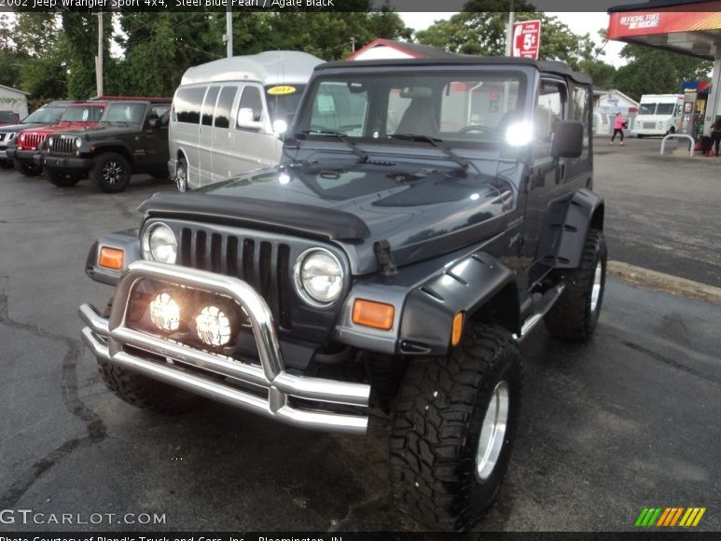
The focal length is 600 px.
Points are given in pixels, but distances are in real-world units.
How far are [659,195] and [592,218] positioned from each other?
7993 mm

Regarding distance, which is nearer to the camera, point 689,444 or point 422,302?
point 422,302

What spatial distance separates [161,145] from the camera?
1283 centimetres

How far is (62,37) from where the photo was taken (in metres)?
28.5

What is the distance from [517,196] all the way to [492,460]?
4.45ft

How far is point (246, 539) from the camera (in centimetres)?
238

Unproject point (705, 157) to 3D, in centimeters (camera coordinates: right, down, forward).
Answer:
(1129, -371, 1982)

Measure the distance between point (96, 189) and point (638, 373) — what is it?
11.3 meters

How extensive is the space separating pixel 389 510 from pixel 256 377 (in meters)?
0.90

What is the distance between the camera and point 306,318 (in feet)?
7.62

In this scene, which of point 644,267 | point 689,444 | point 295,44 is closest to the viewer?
point 689,444

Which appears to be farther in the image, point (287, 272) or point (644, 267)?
point (644, 267)

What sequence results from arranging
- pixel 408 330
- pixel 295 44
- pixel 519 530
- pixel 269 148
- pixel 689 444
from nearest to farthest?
1. pixel 408 330
2. pixel 519 530
3. pixel 689 444
4. pixel 269 148
5. pixel 295 44

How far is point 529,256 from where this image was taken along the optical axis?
11.6ft

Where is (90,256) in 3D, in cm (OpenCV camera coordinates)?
(-132, -7, 296)

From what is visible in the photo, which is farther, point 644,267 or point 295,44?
point 295,44

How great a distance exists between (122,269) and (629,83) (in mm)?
74153

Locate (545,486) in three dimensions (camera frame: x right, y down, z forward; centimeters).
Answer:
(84, 99, 276)

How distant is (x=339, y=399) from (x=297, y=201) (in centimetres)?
92

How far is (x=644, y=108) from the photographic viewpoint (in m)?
36.9

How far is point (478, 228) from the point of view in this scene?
282 cm

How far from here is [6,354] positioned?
4.10 m

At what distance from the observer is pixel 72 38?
26279mm
